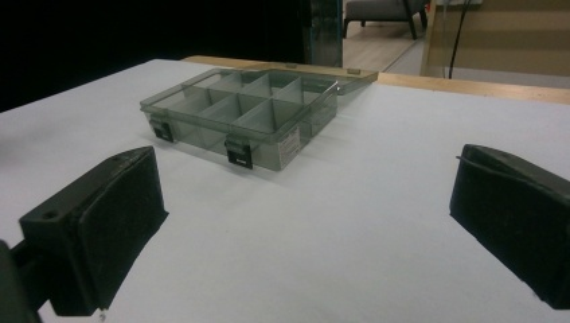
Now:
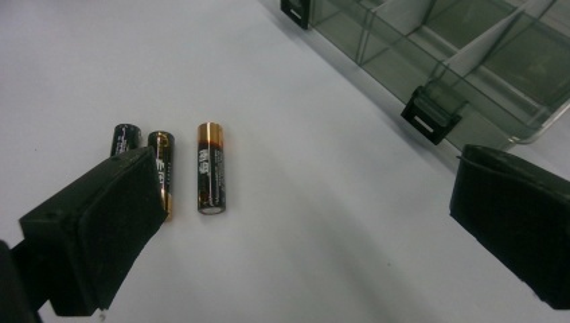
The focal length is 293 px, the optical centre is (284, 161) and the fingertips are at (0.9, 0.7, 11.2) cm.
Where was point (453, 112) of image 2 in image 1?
[242, 144]
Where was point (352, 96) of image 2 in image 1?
[203, 164]
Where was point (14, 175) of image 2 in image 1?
out of view
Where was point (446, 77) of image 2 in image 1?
[233, 129]
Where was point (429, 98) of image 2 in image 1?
[231, 143]
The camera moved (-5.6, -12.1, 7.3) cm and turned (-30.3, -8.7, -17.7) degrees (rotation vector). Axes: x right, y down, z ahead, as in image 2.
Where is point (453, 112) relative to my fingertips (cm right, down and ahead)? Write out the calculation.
Match in image 1: (242, 144)
Lens distortion: small
With the camera's turn undone = (242, 144) rotated by (30.3, 8.7, 17.7) degrees = (319, -38)
Shift in y = -38 - 112 = -150 px
Pixels from centre = -38 - 161 = -199 px
Depth = (focal length * move down - pixels from centre * move ahead) / shift = (293 * (-12.1) - (-199) * 7.3) / (-150) = (-3545.3 - (-1452.7)) / (-150) = -2092.6 / (-150) = 14.0 cm
Right of the camera = (x - centre x) * depth / focal length = (453 - 284) * 14.0 / 293 = 8.1 cm
Down from the camera = (y - centre y) * depth / focal length = (112 - 161) * 14.0 / 293 = -2.3 cm
From the fingertips = (right, down, depth) - fingertips = (8.1, -2.3, 14.0) - (0.9, 0.7, 11.2) = (7.2, -3.0, 2.8) cm
Between the fingers? no
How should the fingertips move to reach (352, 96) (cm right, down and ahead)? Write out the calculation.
Match in image 1: (203, 164)
Lens distortion: small
With the camera's turn undone = (203, 164) rotated by (30.3, 8.7, 17.7) degrees = (270, -24)
Shift in y = -24 - 96 = -120 px
Pixels from centre = -24 - 161 = -185 px
Depth = (focal length * move down - pixels from centre * move ahead) / shift = (293 * (-12.1) - (-185) * 7.3) / (-120) = (-3545.3 - (-1350.5)) / (-120) = -2194.8 / (-120) = 18.3 cm
Right of the camera = (x - centre x) * depth / focal length = (352 - 284) * 18.3 / 293 = 4.2 cm
Down from the camera = (y - centre y) * depth / focal length = (96 - 161) * 18.3 / 293 = -4.1 cm
From the fingertips = (right, down, depth) - fingertips = (4.2, -4.1, 18.3) - (0.9, 0.7, 11.2) = (3.3, -4.8, 7.1) cm
Between the fingers? no
